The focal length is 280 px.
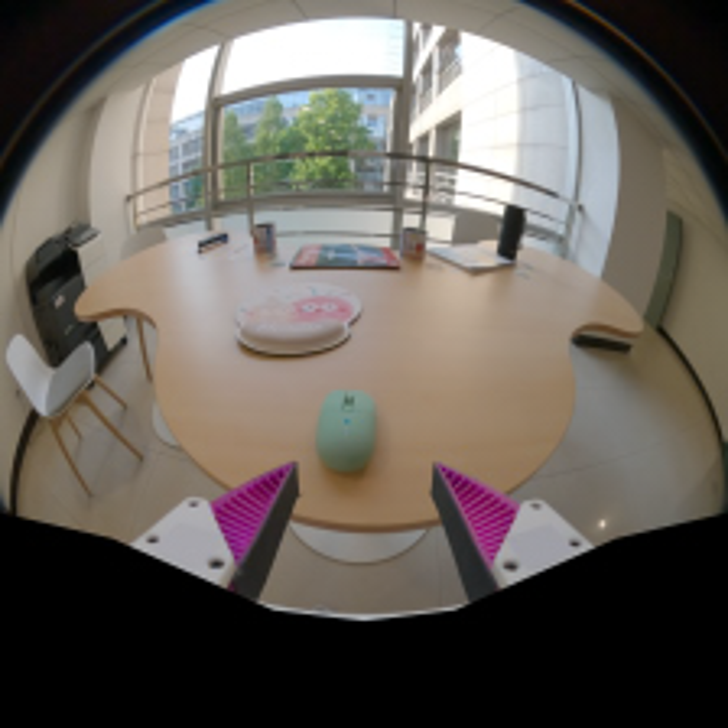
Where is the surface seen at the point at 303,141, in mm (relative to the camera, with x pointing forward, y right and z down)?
(1562, -443, -1619)

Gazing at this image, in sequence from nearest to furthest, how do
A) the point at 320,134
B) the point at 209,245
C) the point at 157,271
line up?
the point at 157,271 → the point at 209,245 → the point at 320,134

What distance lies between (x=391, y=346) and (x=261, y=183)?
207.6cm

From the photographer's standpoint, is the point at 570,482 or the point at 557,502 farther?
the point at 570,482

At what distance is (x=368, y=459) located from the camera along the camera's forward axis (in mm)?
260

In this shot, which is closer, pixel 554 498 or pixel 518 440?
pixel 518 440

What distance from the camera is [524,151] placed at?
1818 mm

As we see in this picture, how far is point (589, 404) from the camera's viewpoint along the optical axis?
1371 millimetres

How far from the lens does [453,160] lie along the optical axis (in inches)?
62.23

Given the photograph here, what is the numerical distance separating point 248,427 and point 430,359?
0.26 meters

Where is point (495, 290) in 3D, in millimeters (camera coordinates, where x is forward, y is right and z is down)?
(635, 323, -178)

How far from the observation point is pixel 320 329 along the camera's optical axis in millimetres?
416

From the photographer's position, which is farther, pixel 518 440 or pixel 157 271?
pixel 157 271

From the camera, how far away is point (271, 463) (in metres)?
0.26

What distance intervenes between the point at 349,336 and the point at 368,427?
20.2 cm

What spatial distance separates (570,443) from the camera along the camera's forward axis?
1151mm

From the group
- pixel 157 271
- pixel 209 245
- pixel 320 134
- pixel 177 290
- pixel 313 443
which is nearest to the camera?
pixel 313 443

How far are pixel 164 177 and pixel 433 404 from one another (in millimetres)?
2904

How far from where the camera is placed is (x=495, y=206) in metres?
1.90

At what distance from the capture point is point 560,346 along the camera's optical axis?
461mm

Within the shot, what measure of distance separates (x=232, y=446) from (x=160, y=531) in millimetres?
216

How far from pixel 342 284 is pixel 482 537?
0.57 m

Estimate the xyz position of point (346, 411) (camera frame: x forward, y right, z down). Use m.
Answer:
(0.283, -0.019, 0.048)
